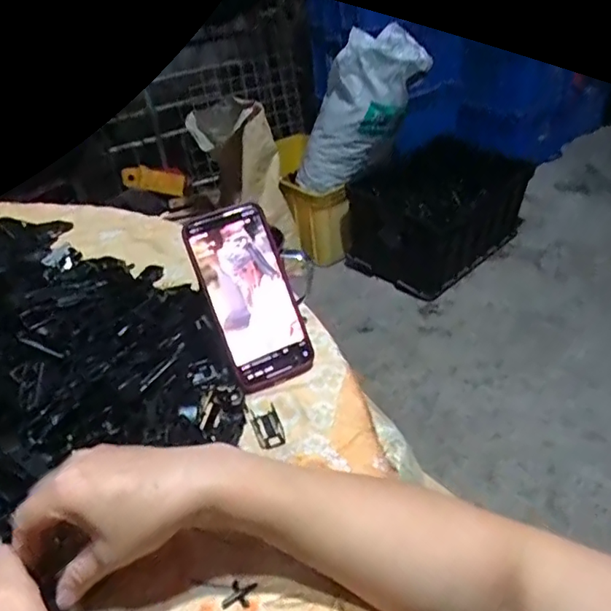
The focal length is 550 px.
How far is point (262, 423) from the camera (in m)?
0.456
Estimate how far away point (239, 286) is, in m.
0.495
